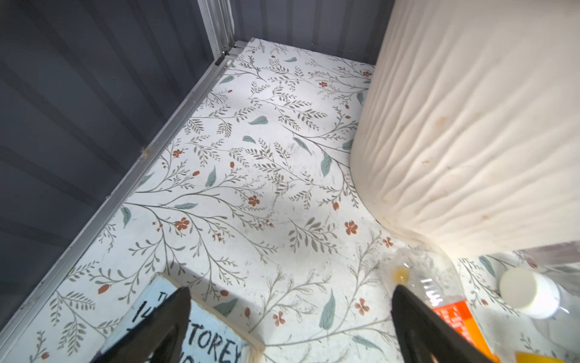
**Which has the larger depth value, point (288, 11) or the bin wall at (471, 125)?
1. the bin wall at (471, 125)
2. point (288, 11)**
2

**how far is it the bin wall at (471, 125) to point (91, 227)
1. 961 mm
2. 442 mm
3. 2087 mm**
2

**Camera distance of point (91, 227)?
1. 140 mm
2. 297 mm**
2

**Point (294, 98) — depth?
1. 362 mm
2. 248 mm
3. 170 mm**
1

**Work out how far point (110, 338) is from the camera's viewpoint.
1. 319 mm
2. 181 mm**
2

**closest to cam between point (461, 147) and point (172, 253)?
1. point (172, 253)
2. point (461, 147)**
2

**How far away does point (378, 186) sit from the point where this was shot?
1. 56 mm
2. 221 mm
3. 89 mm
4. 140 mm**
2

